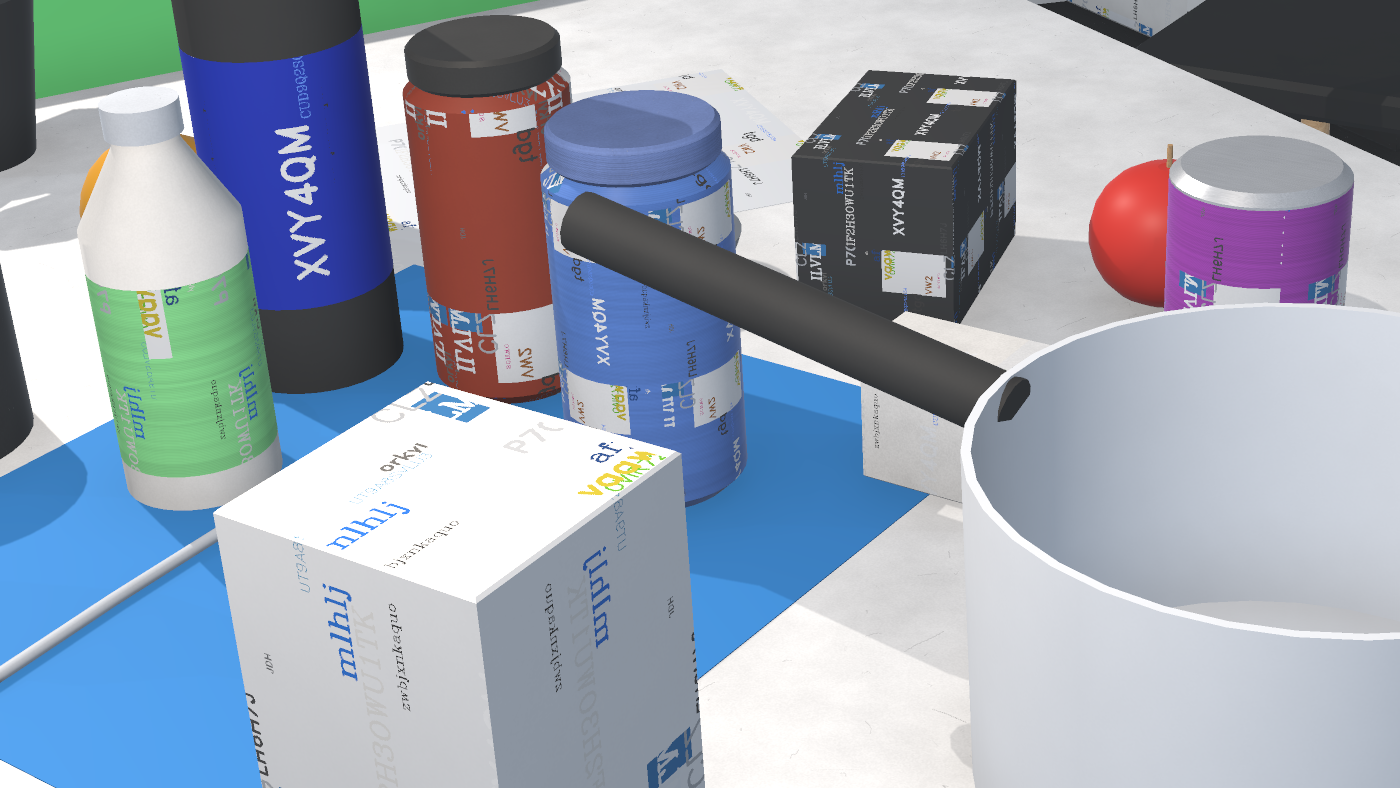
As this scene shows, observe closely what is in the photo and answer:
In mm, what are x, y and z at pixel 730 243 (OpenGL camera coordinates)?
(11, 56, -846)

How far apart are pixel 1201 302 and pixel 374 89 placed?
2.125 ft

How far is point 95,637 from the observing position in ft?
2.690

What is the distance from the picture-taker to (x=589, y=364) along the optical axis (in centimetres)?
84.9

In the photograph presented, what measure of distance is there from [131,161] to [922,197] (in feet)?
1.088

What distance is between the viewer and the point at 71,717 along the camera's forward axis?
775 mm

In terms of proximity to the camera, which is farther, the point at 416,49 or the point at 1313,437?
the point at 416,49

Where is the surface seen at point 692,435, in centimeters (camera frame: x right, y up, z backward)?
(-0.3, -1.6, -85.9)

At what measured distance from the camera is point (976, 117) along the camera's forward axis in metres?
1.017

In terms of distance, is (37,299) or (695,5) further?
(695,5)

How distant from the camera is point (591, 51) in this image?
54.37 inches

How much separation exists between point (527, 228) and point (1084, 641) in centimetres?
38.6

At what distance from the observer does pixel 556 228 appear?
2.737ft

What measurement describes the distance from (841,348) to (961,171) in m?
0.271

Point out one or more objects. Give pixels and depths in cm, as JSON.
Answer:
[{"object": "box", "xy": [908, 193], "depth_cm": 97.7}, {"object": "bottle", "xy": [175, 313], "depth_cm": 86.2}]

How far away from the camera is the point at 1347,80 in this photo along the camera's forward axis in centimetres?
181.3

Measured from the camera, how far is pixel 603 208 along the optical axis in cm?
77.7

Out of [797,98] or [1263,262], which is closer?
[1263,262]
